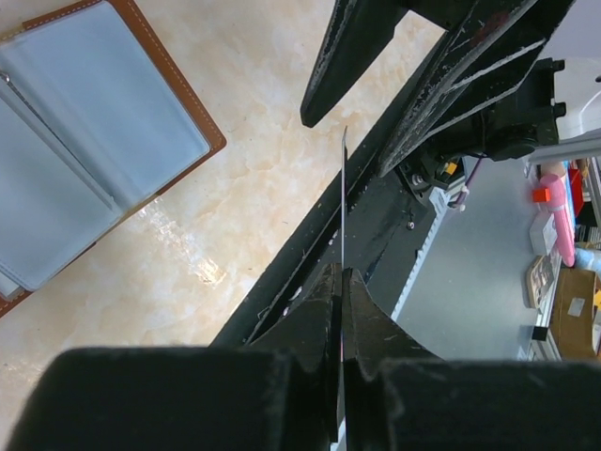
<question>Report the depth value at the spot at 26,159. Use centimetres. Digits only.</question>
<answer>20.6</answer>
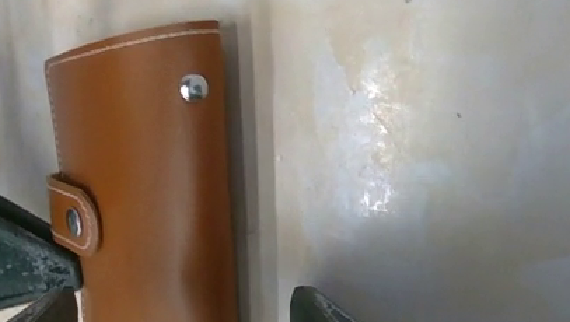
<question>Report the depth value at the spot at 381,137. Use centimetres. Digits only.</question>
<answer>13.4</answer>
